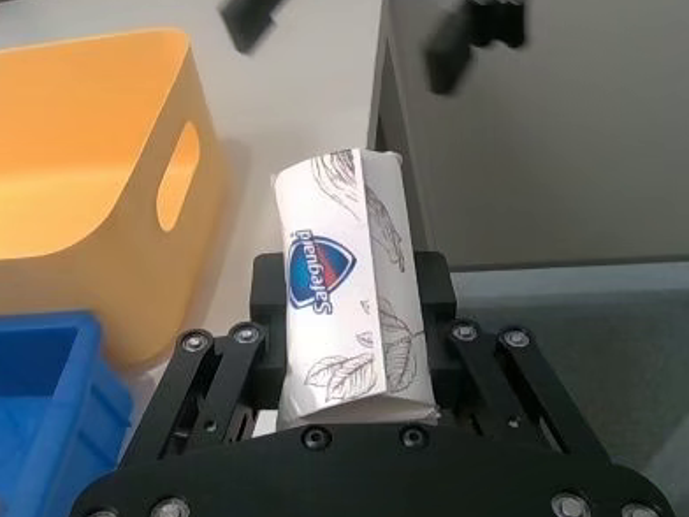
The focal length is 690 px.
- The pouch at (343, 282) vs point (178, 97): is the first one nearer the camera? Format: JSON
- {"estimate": true}
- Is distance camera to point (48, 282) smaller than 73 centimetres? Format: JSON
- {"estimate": true}
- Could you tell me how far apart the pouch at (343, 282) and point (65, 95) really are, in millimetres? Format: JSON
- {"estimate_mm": 431}
